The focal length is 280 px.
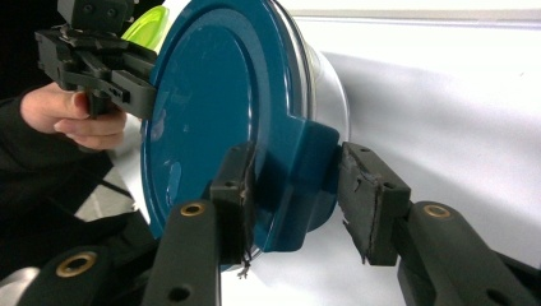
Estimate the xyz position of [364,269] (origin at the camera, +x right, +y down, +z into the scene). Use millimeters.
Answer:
(50, 62, 146)

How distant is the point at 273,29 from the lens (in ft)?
0.309

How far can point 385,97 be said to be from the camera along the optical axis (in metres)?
0.185

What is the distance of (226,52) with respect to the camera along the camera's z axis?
0.124 metres

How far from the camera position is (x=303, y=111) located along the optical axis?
8.9 cm

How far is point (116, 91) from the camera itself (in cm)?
19.4

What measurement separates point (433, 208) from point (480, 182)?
0.093 metres

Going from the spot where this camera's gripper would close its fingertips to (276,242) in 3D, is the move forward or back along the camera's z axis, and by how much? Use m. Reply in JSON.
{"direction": "back", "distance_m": 0.023}

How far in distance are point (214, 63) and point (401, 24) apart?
150 mm

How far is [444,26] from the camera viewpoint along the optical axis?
0.600 ft

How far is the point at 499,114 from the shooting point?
0.471 ft

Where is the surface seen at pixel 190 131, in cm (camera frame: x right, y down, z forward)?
(-4.7, -1.2, 16.3)

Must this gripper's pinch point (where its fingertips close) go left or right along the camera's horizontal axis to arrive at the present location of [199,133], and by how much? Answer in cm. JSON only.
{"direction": "left", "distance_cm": 4.8}

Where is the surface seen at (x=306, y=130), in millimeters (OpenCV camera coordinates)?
(11, -7, 83)

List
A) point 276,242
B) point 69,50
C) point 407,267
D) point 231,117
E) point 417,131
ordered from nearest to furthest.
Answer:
point 407,267 < point 276,242 < point 231,117 < point 417,131 < point 69,50

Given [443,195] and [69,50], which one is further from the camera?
[69,50]

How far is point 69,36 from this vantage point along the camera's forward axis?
214mm

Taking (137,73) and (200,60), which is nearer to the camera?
(200,60)

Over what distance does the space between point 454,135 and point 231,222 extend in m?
0.140

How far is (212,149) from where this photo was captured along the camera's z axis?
139 millimetres

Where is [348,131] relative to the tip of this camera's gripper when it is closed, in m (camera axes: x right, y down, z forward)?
(0.044, -0.020, 0.072)

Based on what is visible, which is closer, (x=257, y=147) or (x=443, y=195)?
(x=257, y=147)

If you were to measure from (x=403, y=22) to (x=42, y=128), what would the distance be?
34.0 cm

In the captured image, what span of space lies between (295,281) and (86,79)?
19.5cm

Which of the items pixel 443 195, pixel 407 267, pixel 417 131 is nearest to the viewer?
pixel 407 267

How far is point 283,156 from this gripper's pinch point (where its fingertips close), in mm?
26

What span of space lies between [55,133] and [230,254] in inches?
12.01
